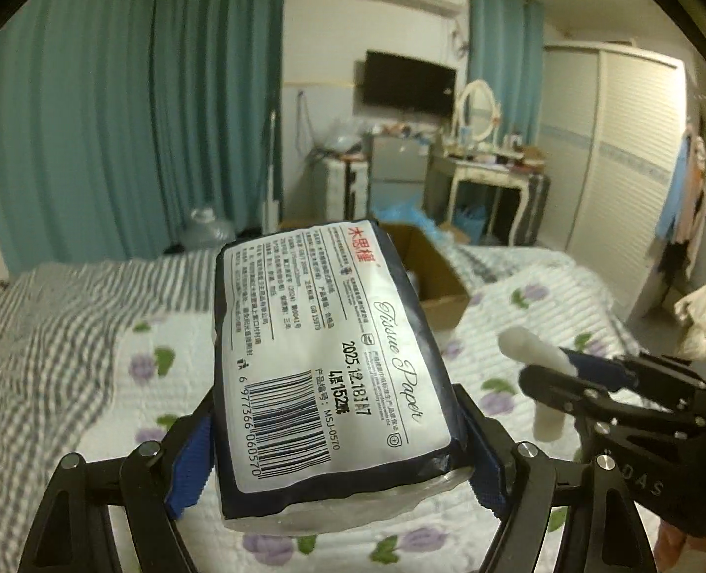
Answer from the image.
Estimate, in the real 3D scene, the distance from the surface at [489, 411] to the surface at [420, 147]. [centimetres] 182.2 centimetres
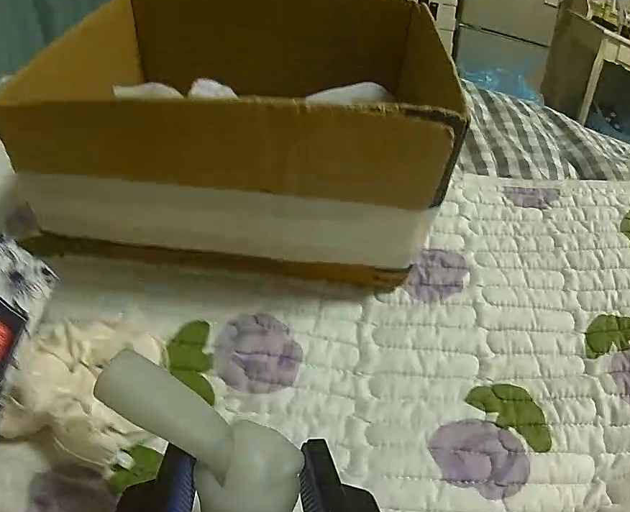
Estimate, in the real 3D scene, the distance from the floral quilt seen at [572, 298] to the surface at [257, 280]. [centimetres] 18.3 centimetres
